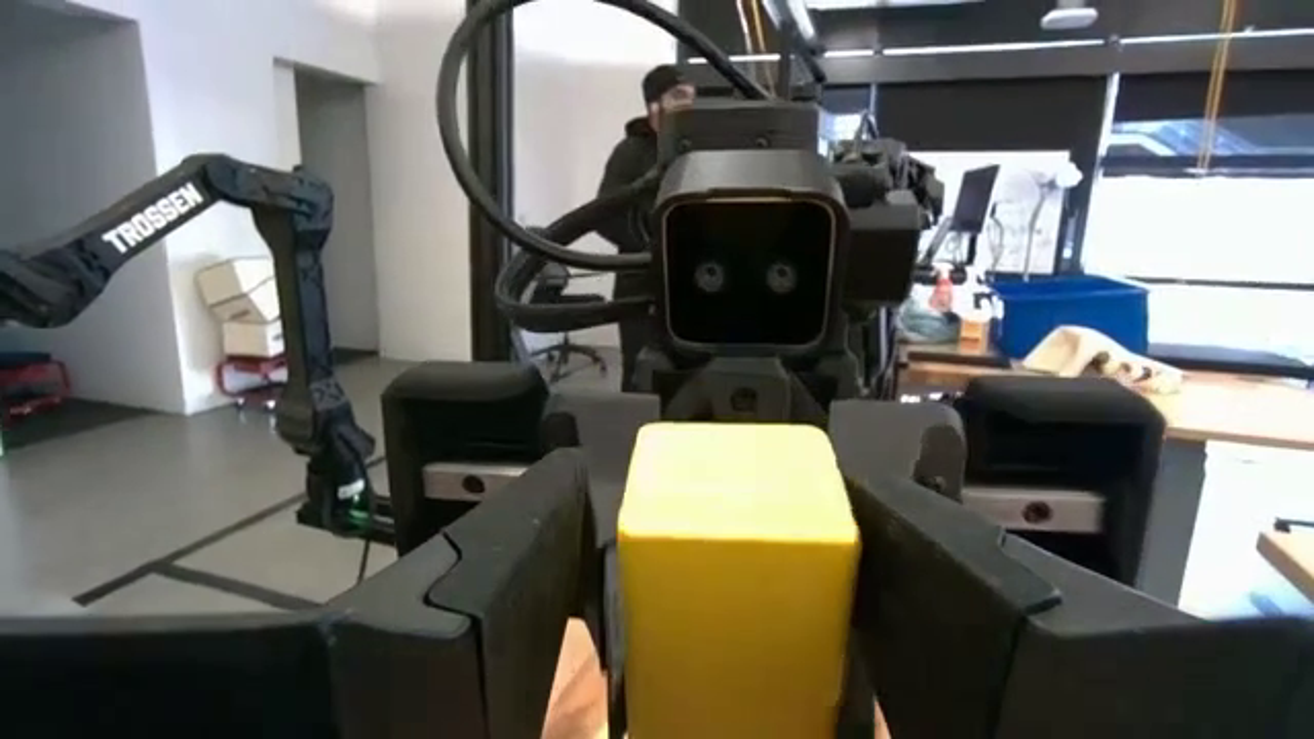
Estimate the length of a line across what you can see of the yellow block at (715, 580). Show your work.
True size ~ 2.9 cm
Opposite edges: (621, 580), (853, 580)
Size in pixels = 853 - 621 = 232 px
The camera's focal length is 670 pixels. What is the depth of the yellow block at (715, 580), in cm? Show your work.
Depth = focal length * true size / size in pixels = 670 * 2.9 / 232 = 8.4 cm
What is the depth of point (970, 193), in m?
3.165
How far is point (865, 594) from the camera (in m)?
0.089
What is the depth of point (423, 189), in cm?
450.6
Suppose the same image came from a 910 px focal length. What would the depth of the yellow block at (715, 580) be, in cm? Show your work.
Depth = focal length * true size / size in pixels = 910 * 2.9 / 232 = 11.4 cm
